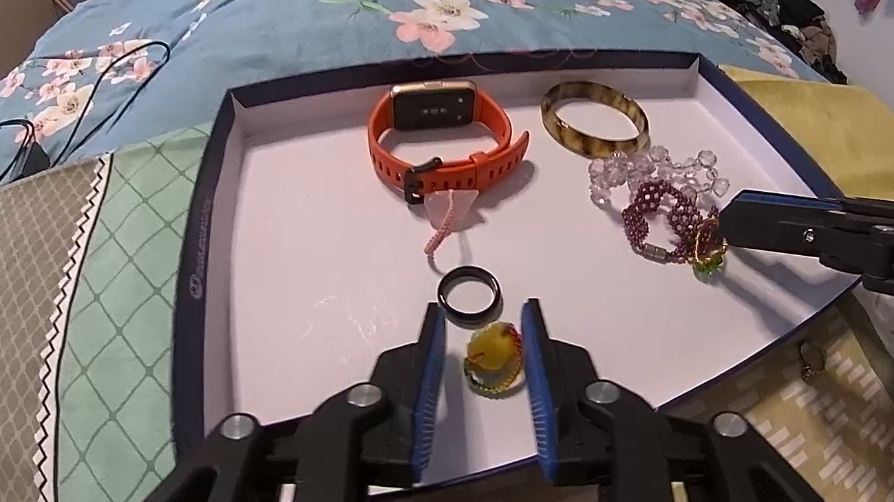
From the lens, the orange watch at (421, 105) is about 20.0 centimetres away.
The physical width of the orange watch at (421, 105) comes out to 6.6 centimetres.
